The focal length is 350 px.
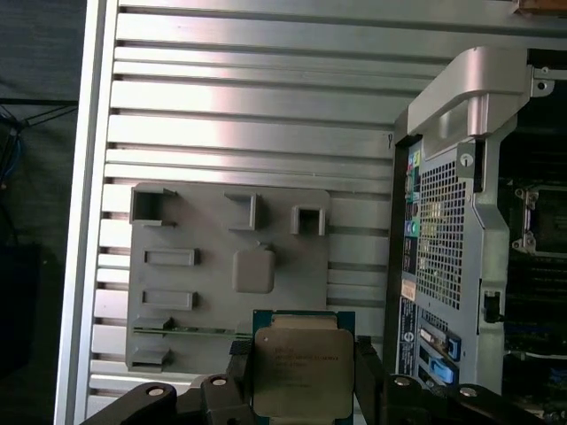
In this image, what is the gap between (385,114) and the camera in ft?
1.300

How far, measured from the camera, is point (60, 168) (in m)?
1.268

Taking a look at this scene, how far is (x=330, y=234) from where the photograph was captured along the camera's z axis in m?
0.393

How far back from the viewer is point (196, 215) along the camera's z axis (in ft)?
1.278

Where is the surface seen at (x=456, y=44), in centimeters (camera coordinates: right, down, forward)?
(20.0, -19.6, 39.8)

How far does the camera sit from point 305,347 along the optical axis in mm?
150

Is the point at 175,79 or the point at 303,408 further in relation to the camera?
the point at 175,79

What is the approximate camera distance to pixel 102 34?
40.5 centimetres

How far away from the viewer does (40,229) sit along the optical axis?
4.116 ft

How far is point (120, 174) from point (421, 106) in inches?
12.77

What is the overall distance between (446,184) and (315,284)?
6.80 inches

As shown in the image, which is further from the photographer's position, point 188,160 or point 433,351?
point 188,160

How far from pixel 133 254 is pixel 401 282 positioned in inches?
11.57

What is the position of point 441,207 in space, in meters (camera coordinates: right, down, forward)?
(0.132, -0.007, 0.289)

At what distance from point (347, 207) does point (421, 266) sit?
4.16 inches

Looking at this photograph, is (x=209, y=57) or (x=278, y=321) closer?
(x=278, y=321)

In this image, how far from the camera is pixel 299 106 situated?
0.399 meters
